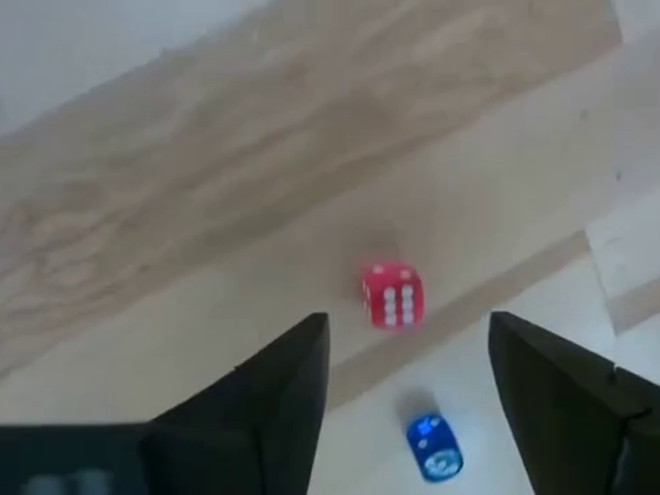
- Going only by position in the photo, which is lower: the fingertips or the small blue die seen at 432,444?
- the small blue die seen at 432,444
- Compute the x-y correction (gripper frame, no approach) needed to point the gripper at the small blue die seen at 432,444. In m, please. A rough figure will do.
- right by 0.01 m and down by 0.04 m
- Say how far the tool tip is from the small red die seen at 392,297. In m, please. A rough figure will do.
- 0.01 m
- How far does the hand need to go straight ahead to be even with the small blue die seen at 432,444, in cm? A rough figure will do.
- 1 cm
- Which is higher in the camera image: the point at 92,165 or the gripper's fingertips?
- the point at 92,165
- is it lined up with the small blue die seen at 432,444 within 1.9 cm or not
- no
